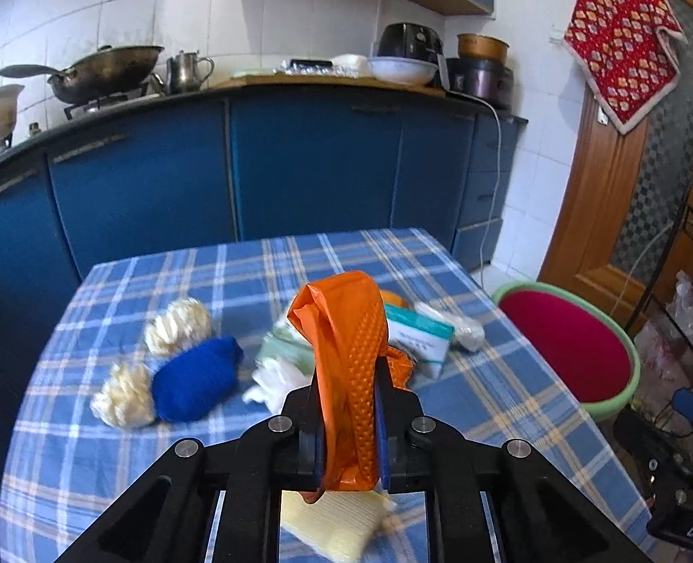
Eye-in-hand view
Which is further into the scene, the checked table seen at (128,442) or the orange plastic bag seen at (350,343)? the checked table
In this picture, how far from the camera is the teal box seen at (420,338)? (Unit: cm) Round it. Around 23 cm.
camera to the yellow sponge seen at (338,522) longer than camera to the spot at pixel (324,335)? yes
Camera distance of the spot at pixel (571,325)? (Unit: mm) That's 404 mm.
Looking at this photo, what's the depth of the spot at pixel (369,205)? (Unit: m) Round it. Around 0.84 m.
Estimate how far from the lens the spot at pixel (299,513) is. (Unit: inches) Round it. Estimated at 5 in.
